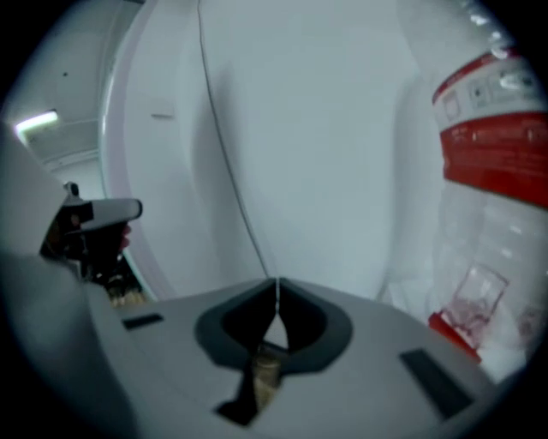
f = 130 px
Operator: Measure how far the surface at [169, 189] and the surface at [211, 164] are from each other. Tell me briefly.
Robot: 7.7 inches
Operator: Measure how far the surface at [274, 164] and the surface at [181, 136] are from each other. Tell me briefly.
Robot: 16.6 inches
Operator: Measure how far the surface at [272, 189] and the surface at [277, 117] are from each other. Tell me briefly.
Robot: 6.0 inches
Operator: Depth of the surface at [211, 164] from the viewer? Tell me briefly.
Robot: Depth: 13.8 inches.
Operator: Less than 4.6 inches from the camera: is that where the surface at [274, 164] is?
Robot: Nope.
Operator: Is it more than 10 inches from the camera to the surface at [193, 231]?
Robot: Yep.
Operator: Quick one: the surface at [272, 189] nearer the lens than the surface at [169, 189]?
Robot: Yep.
